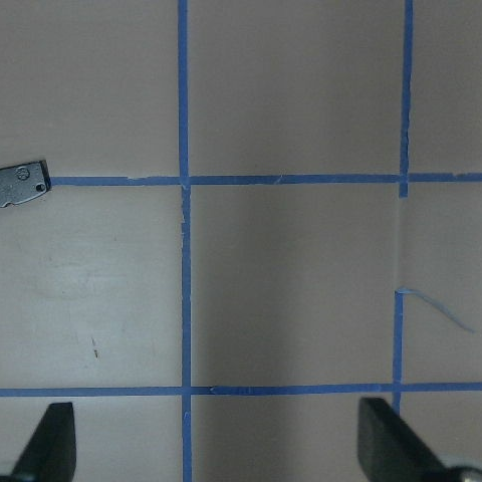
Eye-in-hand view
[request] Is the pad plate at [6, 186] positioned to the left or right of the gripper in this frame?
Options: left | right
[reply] left
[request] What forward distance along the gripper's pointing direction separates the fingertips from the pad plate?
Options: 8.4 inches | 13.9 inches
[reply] 13.9 inches
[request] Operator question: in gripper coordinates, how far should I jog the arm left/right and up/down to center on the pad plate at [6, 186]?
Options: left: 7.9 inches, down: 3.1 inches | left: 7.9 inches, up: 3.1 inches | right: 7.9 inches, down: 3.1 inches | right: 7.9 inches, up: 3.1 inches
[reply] left: 7.9 inches, up: 3.1 inches
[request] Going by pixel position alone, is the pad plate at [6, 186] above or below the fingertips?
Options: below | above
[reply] above
